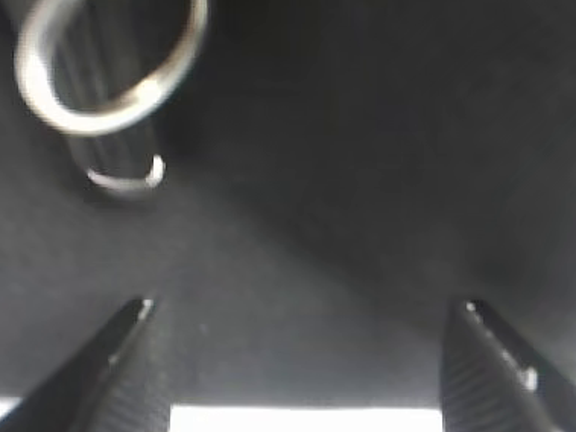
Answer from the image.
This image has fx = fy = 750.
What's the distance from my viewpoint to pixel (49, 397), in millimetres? About 89 millimetres from the camera.
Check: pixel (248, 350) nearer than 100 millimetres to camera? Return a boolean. False
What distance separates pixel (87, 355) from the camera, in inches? It's about 3.9 inches away.
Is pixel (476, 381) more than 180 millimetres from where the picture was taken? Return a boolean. False
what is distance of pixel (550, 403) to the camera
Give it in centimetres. Pixel (550, 403) sits about 8.7 centimetres away.
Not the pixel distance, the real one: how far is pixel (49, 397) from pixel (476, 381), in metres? Around 0.054 metres, point to point.
